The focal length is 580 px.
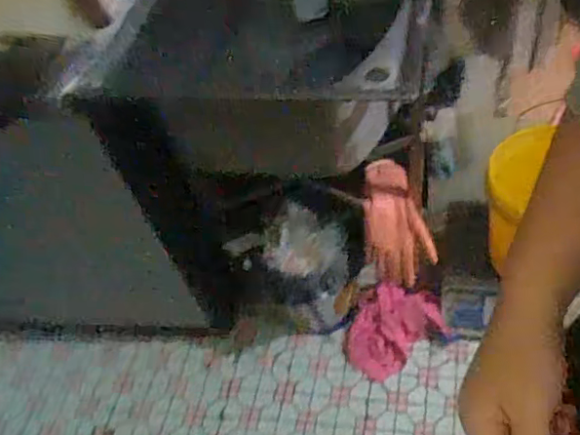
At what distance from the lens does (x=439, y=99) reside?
1238 millimetres

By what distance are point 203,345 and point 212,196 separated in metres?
0.393

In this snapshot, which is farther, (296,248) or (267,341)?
(267,341)

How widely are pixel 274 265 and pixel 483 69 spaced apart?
24.02 inches

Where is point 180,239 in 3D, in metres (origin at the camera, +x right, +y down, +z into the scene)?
(-0.214, 0.044, 1.219)

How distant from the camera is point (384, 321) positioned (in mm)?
1306

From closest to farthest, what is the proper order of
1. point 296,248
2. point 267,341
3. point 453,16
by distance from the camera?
point 453,16 → point 296,248 → point 267,341

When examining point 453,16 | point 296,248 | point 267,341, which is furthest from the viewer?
point 267,341

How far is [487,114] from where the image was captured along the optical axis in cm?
126.4

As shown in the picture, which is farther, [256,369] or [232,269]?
[256,369]

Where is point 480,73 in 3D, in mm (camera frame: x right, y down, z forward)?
(404, -311, 1203)

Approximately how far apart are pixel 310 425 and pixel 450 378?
1.096ft

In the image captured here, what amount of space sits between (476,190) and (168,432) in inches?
34.74

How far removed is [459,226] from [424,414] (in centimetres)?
45.4

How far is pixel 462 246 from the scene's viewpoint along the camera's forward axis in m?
1.391

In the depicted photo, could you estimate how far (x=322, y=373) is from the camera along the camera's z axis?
4.314ft

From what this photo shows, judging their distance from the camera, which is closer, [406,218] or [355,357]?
[406,218]

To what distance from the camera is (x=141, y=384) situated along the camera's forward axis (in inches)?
55.57

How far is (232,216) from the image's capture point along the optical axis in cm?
123.9

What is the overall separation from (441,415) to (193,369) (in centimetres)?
58.3

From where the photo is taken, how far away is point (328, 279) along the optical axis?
121.6 centimetres

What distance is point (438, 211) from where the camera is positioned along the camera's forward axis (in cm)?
138.9

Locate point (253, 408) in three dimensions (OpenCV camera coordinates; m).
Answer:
(-0.080, 0.429, 1.336)
